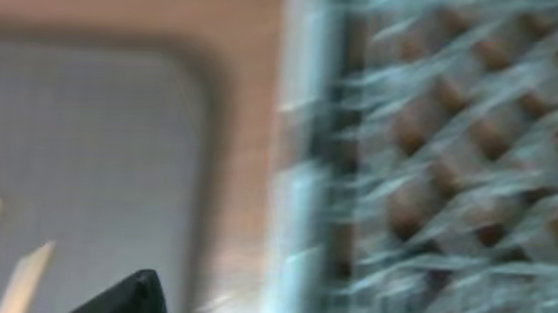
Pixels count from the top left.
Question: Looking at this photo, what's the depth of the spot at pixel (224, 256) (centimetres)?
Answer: 36.1 centimetres

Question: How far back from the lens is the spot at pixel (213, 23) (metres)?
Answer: 0.371 metres

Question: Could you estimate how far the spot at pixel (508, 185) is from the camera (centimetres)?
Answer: 31.5 centimetres

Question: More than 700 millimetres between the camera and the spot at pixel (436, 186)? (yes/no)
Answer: no

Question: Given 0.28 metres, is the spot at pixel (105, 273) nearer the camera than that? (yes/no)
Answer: no

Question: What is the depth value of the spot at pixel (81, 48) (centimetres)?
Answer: 38.8 centimetres

